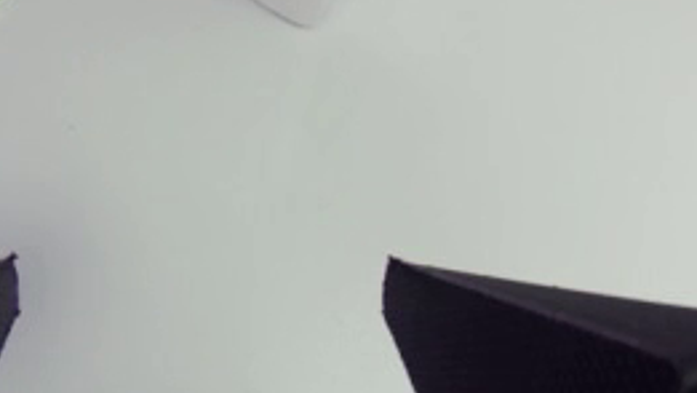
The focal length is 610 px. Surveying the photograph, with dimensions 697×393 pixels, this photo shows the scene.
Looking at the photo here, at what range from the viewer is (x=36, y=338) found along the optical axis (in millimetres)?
235

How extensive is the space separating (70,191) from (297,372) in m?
0.133

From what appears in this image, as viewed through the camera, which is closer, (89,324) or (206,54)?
(89,324)

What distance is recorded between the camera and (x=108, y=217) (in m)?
0.262

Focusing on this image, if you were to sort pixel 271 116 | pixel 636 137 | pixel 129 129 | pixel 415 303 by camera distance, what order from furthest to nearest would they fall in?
pixel 636 137, pixel 271 116, pixel 129 129, pixel 415 303

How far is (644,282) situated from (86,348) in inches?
11.70

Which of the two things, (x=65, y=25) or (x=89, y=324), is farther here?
(x=65, y=25)

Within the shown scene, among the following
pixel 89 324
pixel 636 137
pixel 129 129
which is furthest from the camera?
pixel 636 137

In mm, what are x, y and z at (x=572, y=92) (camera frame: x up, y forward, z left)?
(60, 358, -142)

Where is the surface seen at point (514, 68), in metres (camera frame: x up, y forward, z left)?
(0.073, 0.352, -0.102)

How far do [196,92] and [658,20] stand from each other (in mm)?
348

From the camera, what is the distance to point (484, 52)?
1.151 ft

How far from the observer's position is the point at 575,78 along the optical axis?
363 mm

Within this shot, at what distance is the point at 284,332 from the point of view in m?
0.266

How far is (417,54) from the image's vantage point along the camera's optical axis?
337 mm

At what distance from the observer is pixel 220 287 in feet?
0.870

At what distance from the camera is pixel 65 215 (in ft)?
0.841

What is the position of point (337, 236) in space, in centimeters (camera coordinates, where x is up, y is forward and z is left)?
(-1.9, 28.8, 0.5)

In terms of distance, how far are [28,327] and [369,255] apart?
16.0 cm

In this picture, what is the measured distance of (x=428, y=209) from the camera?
0.999 ft

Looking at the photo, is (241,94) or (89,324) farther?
(241,94)

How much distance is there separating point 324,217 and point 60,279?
4.93 inches

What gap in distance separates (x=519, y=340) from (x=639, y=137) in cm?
33.6
